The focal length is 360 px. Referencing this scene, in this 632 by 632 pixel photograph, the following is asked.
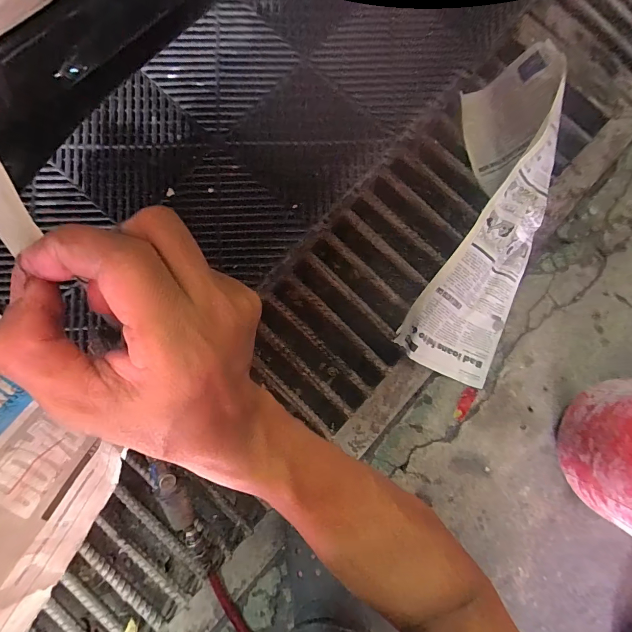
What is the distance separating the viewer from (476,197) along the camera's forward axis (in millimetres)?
570

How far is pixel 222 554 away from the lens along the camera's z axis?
1.719 ft

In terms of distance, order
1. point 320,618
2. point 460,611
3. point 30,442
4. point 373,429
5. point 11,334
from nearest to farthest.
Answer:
1. point 11,334
2. point 30,442
3. point 460,611
4. point 320,618
5. point 373,429

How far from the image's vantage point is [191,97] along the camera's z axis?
22.58 inches

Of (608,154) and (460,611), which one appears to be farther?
(608,154)

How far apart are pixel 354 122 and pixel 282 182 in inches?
6.22

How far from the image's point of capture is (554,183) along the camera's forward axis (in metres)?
0.608

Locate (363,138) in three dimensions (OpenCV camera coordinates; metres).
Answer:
(0.077, -0.288, 0.579)

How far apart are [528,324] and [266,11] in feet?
2.193

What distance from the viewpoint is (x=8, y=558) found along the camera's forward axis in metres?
0.154

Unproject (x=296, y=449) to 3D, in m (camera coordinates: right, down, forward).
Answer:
(-0.012, 0.082, 0.219)

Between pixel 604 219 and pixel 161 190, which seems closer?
pixel 161 190

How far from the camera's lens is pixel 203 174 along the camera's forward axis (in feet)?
1.816

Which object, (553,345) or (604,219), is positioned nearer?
(553,345)

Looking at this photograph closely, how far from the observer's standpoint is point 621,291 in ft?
1.845

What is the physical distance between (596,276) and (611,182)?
182 millimetres

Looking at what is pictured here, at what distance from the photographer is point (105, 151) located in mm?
553

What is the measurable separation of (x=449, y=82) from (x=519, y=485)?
650mm

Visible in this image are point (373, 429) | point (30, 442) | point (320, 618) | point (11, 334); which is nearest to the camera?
point (11, 334)

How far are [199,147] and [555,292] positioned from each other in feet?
1.991

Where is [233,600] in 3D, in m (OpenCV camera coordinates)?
(-0.119, 0.409, 0.513)

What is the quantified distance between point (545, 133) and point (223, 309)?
0.558 metres

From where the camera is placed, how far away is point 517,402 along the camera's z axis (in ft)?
1.725
